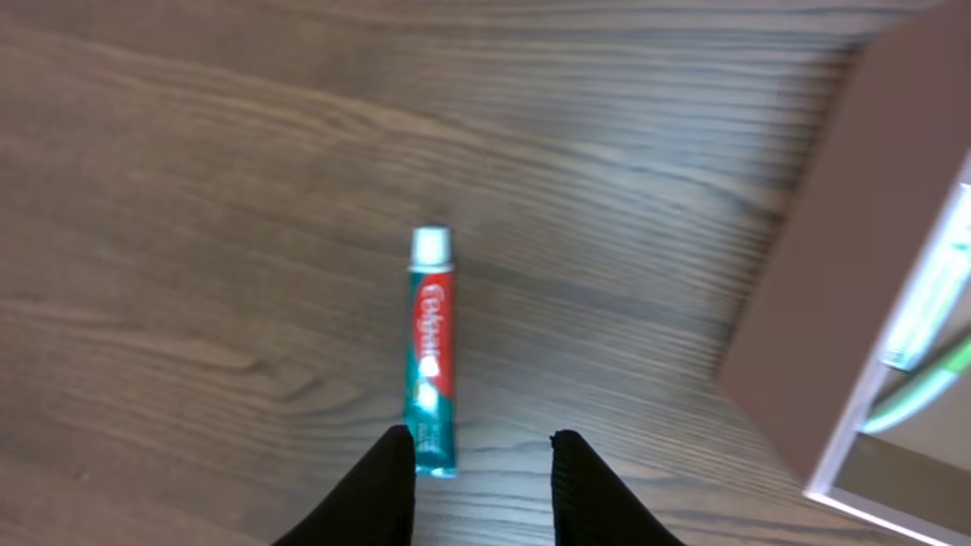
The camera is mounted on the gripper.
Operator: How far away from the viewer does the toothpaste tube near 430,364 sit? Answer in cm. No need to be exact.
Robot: 27 centimetres.
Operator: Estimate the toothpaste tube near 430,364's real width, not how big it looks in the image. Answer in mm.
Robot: 24 millimetres.
